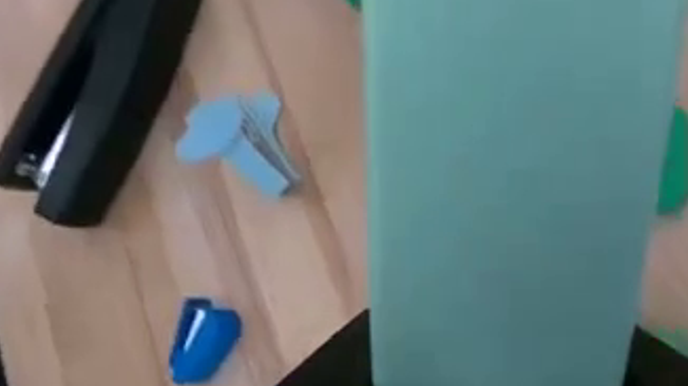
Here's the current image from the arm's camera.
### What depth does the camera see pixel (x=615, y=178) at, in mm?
61 mm

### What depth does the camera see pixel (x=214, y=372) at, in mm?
329 mm

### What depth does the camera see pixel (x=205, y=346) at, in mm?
319 mm

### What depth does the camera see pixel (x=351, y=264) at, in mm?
303 mm

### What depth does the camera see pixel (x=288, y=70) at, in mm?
335 mm

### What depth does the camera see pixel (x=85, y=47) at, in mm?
359 mm

